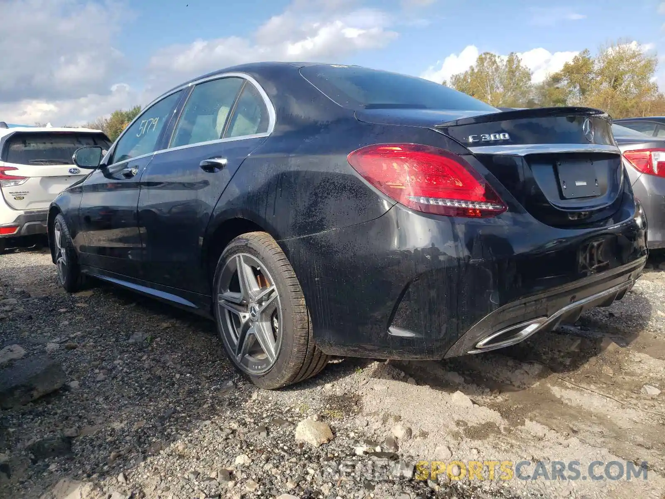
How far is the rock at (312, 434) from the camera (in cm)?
217.0
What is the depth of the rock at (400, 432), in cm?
216.2
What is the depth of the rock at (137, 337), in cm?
347.7
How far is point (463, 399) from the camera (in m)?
2.37
